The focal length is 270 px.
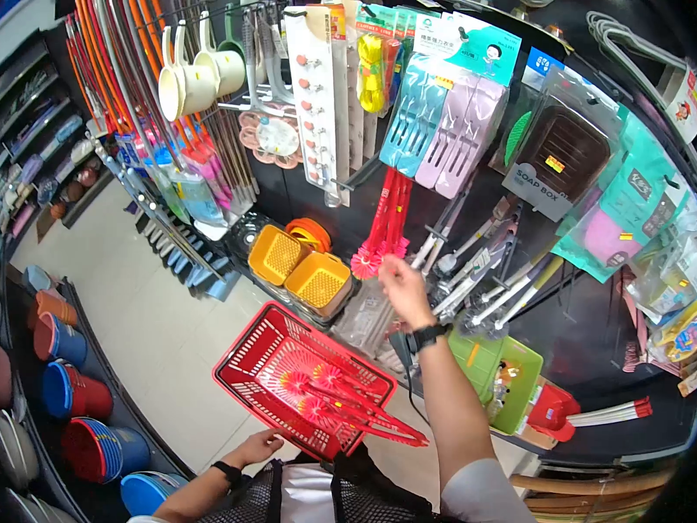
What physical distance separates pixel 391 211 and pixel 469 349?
2.361ft

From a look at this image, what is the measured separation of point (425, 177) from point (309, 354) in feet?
2.767

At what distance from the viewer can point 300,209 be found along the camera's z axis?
4.531 ft

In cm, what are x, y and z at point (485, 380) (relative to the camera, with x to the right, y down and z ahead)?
(61.4, 52.7, 99.1)

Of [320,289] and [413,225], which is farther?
[320,289]

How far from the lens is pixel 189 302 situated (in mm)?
1629

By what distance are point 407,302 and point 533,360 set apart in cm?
113.6

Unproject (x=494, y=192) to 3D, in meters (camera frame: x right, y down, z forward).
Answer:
(0.433, -0.195, 0.687)

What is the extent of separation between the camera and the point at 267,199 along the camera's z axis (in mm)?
1465

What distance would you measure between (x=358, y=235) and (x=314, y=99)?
3.181ft

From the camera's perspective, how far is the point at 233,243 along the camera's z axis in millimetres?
1376

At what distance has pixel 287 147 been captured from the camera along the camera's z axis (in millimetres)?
823

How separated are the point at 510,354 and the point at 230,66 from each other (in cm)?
176.7

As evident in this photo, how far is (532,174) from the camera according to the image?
249mm

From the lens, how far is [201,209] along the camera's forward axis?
122.5cm

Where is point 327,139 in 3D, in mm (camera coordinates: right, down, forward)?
(-35, -218, 447)

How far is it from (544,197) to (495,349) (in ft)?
3.095

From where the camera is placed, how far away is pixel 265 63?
38.5 centimetres

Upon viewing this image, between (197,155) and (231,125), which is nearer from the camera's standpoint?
(231,125)

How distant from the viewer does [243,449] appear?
0.430 m

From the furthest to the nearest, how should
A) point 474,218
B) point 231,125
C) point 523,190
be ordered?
1. point 231,125
2. point 474,218
3. point 523,190

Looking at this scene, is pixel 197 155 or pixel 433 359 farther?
pixel 197 155

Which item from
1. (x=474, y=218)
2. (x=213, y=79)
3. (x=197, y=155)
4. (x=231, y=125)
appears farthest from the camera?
(x=197, y=155)
